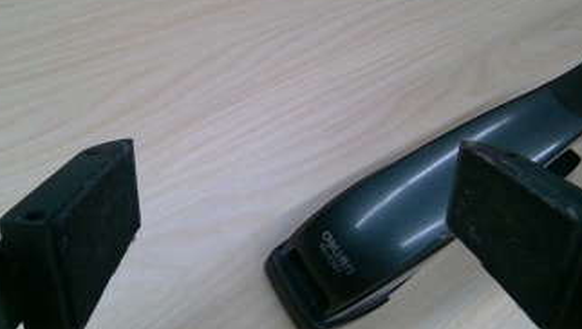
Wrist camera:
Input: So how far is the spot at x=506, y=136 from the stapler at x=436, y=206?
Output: Around 5.2 cm, point to point.
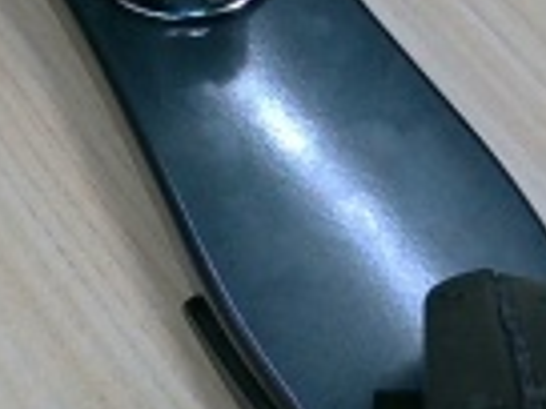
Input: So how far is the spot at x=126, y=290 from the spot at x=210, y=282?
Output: Around 1.9 cm, point to point.
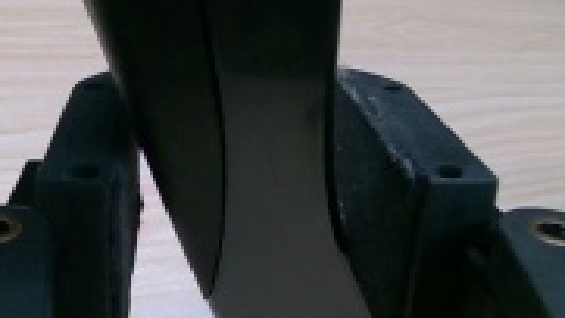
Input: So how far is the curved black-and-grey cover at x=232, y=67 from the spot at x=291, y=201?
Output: Around 2.3 cm, point to point.
